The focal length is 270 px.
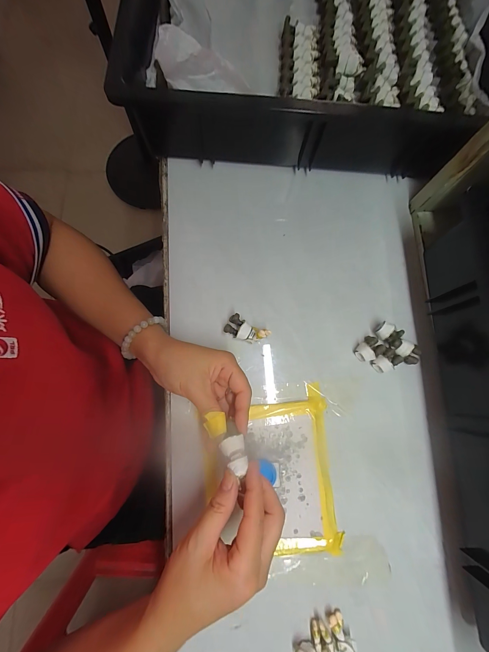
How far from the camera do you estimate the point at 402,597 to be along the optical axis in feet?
0.90

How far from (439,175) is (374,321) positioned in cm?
18.3

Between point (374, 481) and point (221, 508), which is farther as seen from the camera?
point (374, 481)

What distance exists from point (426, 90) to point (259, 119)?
0.21 metres

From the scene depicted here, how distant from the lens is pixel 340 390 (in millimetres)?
314

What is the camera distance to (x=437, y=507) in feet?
0.95

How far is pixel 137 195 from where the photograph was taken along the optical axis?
5.110ft

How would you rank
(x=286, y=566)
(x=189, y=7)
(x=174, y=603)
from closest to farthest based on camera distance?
(x=174, y=603) → (x=286, y=566) → (x=189, y=7)

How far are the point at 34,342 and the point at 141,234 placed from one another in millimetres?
1627

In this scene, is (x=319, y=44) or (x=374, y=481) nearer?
(x=374, y=481)

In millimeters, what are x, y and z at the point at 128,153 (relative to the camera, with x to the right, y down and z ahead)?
(-592, -874, 1377)

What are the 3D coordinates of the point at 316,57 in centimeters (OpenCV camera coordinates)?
(9.0, -33.3, 33.8)

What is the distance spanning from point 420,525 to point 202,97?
50.5cm

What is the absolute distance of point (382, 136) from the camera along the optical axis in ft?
1.05

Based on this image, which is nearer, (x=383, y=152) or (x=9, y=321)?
(x=9, y=321)

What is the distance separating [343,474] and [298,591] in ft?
0.40

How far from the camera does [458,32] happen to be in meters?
0.34

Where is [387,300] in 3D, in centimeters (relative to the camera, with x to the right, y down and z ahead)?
(17.9, -3.2, 33.8)

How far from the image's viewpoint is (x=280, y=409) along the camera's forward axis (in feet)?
0.99

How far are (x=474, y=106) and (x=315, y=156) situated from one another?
0.19 meters

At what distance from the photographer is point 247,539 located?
0.20 metres

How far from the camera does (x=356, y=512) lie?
28.7cm

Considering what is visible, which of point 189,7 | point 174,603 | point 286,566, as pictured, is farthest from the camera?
point 189,7
